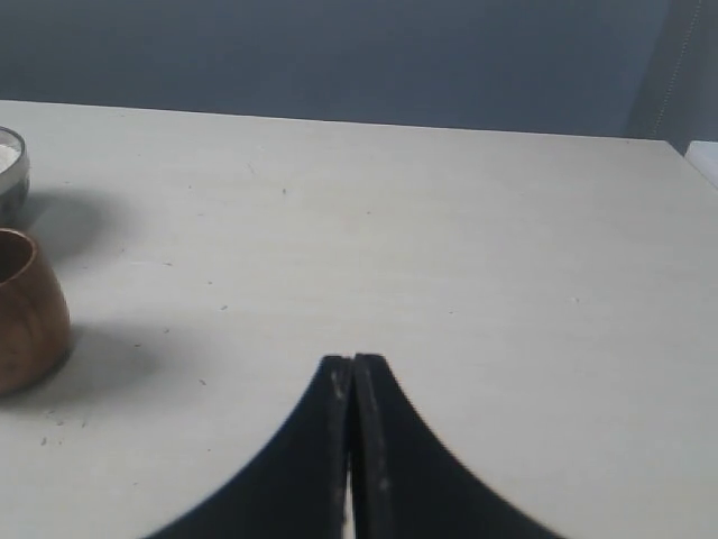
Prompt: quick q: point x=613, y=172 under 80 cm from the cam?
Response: yep

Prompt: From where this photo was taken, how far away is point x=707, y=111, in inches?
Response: I'd estimate 36.6 in.

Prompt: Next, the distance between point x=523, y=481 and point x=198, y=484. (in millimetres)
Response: About 169 mm apart.

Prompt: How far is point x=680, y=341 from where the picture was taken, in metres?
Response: The depth is 0.390 m.

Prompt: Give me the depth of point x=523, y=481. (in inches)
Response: The depth is 11.6 in.

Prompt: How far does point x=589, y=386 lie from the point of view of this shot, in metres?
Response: Roughly 0.351 m from the viewpoint.

